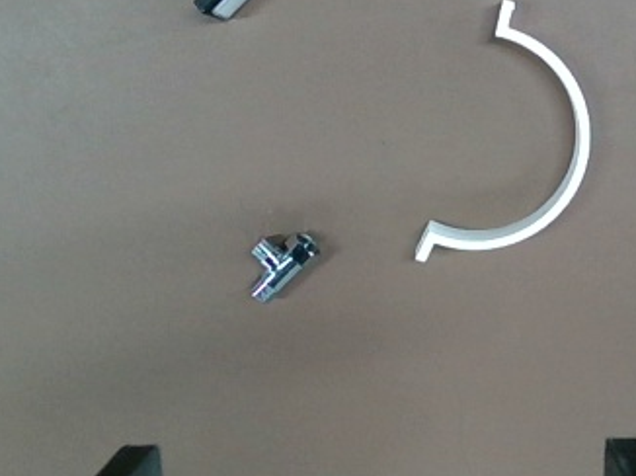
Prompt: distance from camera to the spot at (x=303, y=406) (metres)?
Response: 0.613 m

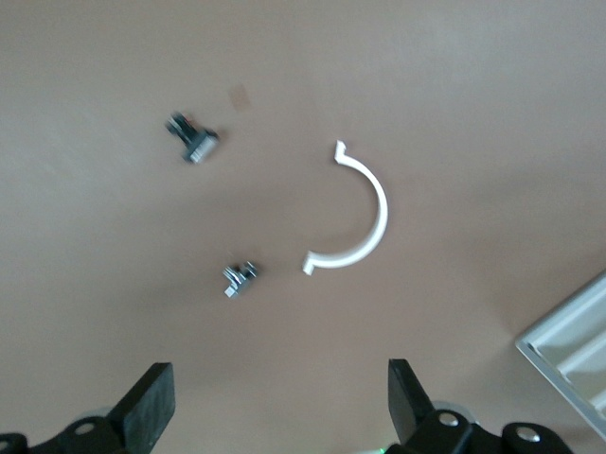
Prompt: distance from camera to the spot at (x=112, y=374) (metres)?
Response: 0.625 m

